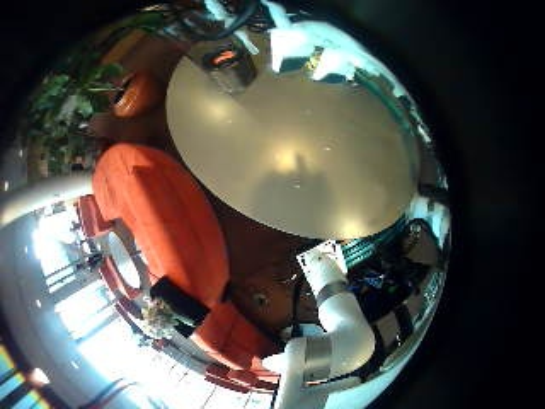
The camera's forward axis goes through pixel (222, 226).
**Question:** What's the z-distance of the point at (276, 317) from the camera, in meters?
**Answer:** 1.263 m

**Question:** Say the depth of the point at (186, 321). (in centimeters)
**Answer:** 57.0 cm

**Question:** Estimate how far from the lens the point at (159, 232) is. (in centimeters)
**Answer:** 65.3 cm

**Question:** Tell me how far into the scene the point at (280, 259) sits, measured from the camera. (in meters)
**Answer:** 1.053 m

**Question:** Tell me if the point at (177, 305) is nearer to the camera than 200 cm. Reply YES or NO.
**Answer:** YES

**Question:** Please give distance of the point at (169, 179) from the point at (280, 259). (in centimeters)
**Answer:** 110.2 cm

